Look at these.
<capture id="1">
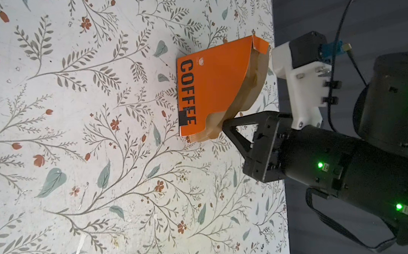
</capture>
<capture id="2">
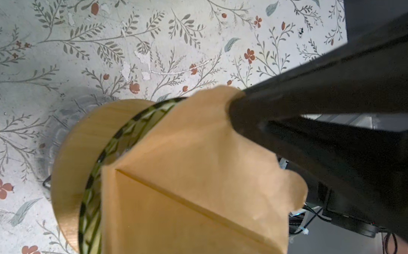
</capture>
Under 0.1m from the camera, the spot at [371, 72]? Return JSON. {"value": true}
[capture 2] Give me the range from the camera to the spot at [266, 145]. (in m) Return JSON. {"value_m": 0.115}
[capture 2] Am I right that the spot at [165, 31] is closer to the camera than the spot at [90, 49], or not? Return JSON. {"value": false}
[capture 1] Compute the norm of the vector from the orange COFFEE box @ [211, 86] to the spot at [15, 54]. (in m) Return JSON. {"value_m": 0.232}
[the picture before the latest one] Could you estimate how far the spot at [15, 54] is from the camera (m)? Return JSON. {"value_m": 0.210}
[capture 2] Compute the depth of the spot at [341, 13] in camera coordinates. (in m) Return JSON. {"value_m": 0.516}
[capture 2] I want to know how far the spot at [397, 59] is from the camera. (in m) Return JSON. {"value_m": 0.079}
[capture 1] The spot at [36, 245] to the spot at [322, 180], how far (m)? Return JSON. {"value_m": 0.281}
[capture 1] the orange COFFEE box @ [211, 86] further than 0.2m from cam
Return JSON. {"value": true}
